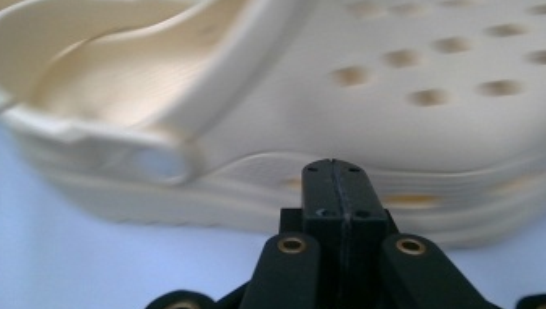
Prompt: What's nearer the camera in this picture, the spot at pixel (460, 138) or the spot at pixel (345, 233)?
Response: The spot at pixel (345, 233).

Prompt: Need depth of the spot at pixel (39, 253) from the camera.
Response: About 0.189 m.

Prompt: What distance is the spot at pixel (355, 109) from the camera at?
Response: About 0.138 m.

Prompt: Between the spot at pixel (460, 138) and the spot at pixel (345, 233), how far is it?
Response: About 0.085 m.

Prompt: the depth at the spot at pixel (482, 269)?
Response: About 0.147 m.

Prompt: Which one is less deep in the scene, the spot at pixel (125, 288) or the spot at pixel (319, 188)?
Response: The spot at pixel (319, 188).

